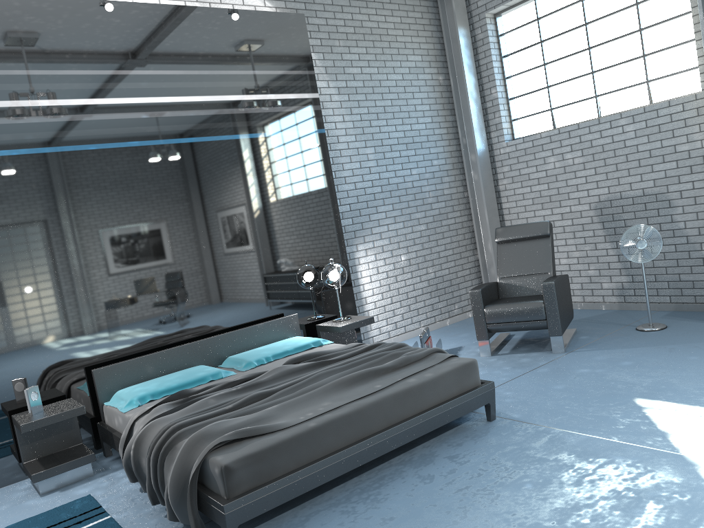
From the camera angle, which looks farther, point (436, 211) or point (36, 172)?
point (436, 211)

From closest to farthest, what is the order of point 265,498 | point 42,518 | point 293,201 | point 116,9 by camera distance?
1. point 265,498
2. point 42,518
3. point 116,9
4. point 293,201

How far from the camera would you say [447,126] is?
735cm

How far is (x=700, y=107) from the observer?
215 inches

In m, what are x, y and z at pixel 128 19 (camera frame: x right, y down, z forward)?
(-1.83, -1.99, 4.98)

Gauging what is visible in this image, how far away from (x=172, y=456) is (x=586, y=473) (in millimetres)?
2129

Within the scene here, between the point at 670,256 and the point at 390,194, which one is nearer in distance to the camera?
the point at 670,256

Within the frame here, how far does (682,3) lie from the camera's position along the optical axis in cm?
560

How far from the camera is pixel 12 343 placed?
4.39 m

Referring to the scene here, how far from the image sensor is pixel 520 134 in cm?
724

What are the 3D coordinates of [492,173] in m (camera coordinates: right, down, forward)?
(1.71, -1.10, 7.43)

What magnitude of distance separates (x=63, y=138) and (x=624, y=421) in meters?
4.37

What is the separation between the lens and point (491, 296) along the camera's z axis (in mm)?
5697

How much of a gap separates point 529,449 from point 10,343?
3613mm

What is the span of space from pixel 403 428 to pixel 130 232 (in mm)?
2810

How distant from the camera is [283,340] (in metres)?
5.37

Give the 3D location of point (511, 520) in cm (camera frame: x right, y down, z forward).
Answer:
(71, 115, 273)

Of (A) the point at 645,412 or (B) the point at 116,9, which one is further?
(B) the point at 116,9

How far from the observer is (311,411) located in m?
3.38

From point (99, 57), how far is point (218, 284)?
2.07m

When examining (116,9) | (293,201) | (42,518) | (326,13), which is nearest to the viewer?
(42,518)

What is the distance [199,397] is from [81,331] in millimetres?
1343

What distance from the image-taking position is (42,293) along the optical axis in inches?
178
